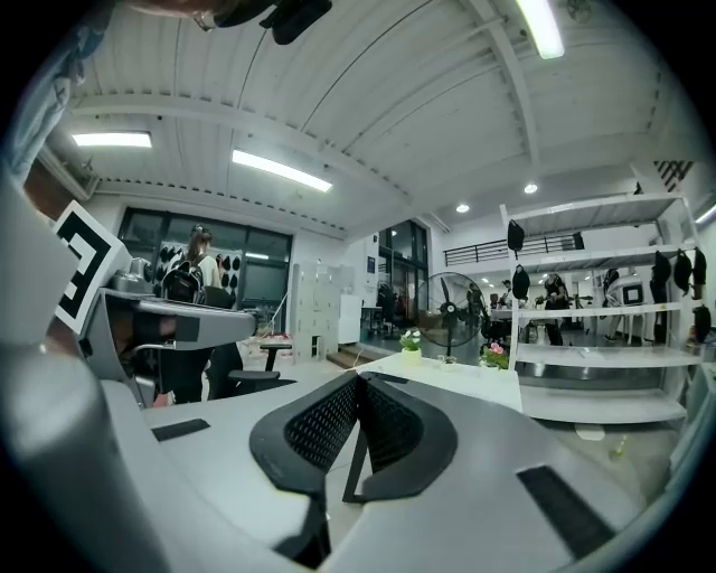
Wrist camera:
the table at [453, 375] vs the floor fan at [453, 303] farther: the floor fan
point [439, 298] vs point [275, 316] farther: point [275, 316]
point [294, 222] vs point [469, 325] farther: point [294, 222]
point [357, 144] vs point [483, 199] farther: point [483, 199]
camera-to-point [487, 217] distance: 5.9 metres
